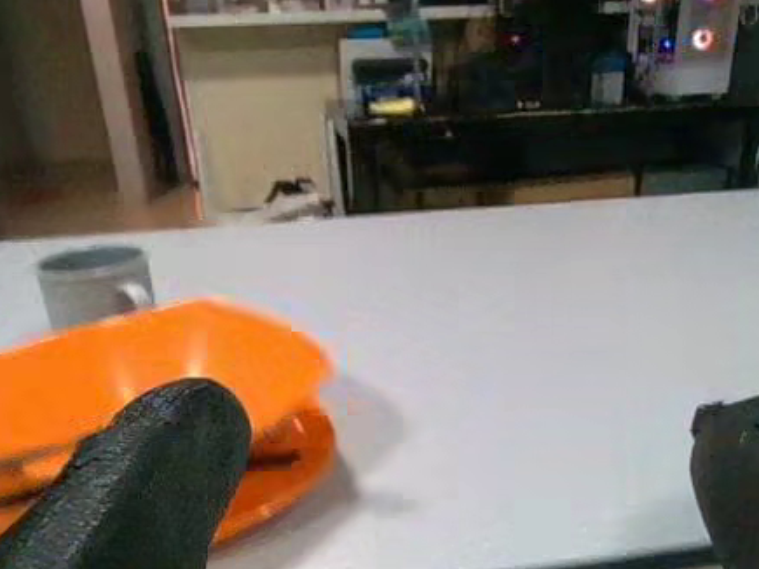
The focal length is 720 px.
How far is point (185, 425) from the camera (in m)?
0.09
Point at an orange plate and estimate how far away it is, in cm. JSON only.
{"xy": [269, 486], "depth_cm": 36.8}
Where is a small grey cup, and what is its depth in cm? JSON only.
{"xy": [89, 281], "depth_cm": 49.1}
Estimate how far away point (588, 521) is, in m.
0.35
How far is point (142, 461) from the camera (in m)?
0.07
